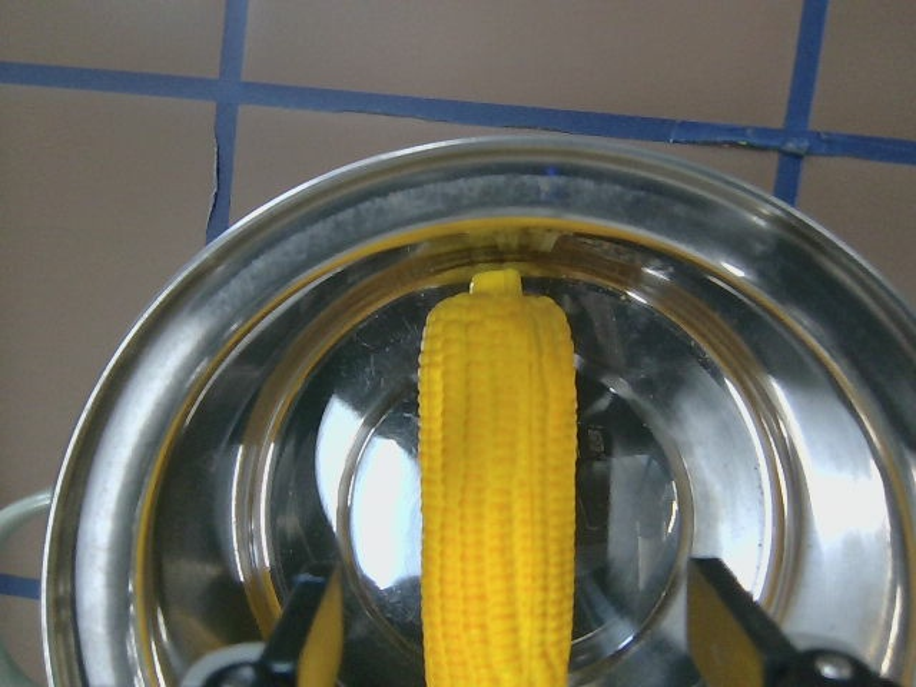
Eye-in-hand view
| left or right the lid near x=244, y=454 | Left |
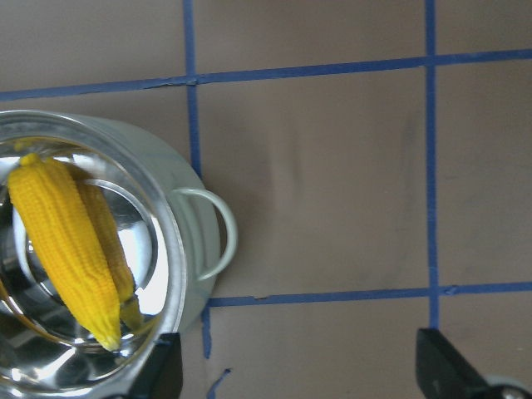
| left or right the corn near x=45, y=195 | Left |
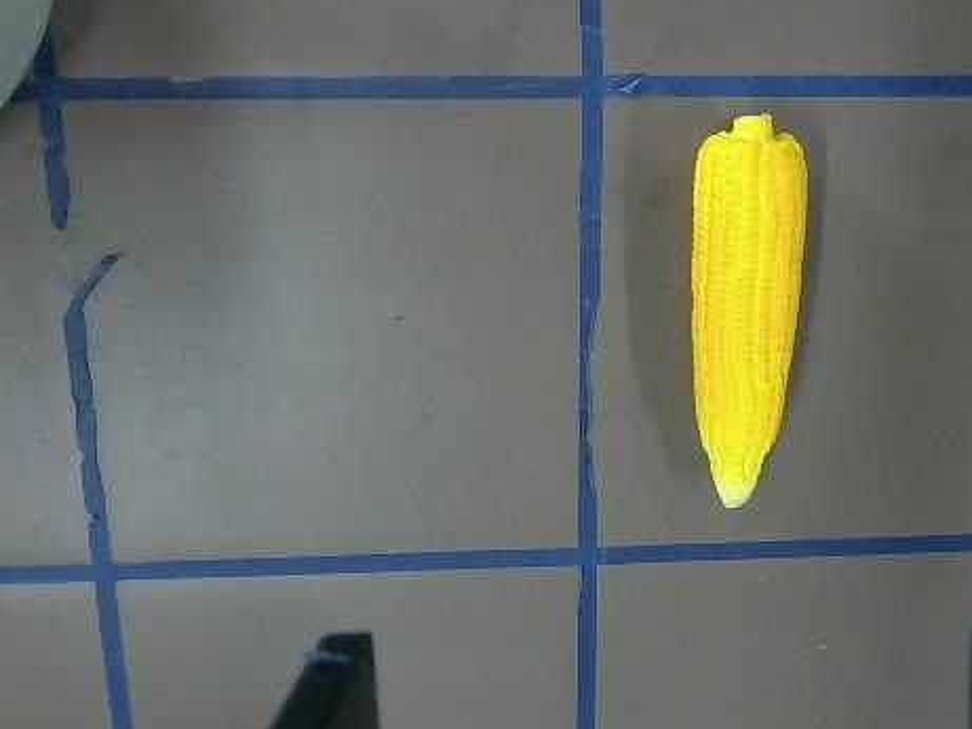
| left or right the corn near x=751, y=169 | Right |
